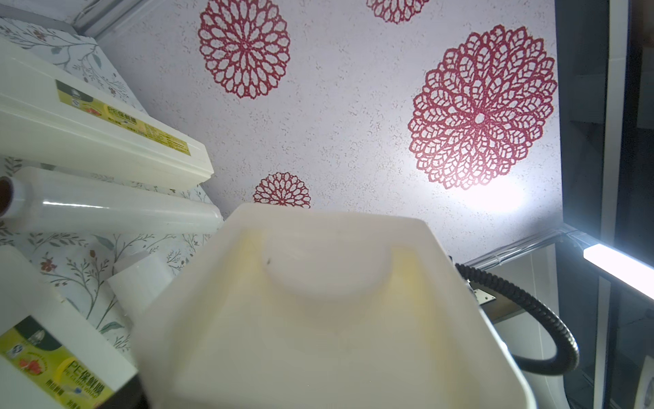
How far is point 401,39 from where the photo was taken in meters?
0.54

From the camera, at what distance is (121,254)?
329 mm

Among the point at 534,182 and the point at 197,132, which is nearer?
the point at 197,132

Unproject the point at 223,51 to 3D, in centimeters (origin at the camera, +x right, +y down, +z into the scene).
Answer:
(-20.9, -34.0, 54.8)

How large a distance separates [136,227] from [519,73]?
0.90 metres

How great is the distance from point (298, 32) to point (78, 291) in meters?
0.59

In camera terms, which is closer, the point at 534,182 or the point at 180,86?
the point at 180,86

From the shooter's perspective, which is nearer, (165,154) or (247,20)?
(165,154)

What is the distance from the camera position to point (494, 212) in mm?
729

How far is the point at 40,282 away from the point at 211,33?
0.54m

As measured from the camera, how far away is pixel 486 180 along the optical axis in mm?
685

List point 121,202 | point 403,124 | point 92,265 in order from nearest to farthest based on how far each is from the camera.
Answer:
point 92,265
point 121,202
point 403,124

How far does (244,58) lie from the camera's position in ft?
1.82

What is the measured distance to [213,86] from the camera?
577 mm

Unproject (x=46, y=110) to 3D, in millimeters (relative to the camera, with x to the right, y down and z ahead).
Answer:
(-293, -96, 252)

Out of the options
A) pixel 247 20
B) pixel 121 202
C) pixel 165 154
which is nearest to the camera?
pixel 121 202

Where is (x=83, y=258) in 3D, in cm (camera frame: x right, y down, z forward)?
(-28.5, 6.6, 28.6)

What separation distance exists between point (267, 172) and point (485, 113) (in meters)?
0.61

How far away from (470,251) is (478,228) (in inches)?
3.37

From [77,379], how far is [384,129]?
68.5 cm

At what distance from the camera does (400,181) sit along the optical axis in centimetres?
67.9

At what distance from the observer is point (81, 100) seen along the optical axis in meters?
0.30

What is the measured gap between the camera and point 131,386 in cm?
6.0
